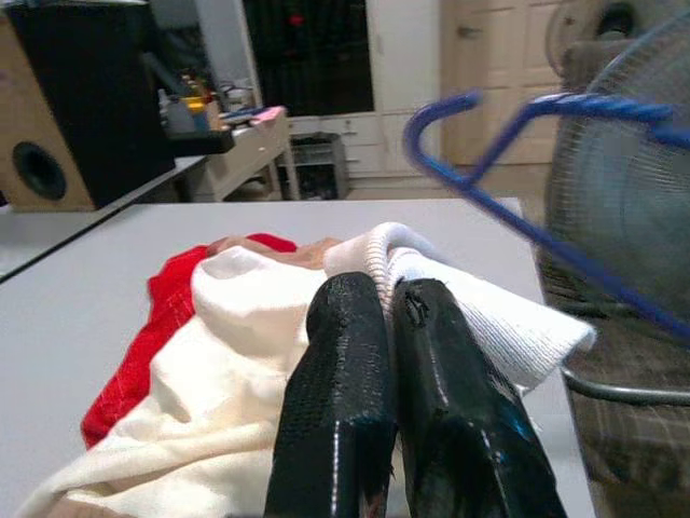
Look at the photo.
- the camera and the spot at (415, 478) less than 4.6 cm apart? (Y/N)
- N
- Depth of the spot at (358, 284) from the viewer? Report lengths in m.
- 0.084 m
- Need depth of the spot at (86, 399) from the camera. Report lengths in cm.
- 38.7 cm
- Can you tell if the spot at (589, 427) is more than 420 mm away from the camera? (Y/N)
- Y
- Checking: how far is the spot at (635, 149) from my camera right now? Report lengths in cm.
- 55.9 cm
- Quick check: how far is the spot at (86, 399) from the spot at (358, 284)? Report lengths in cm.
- 40.0 cm
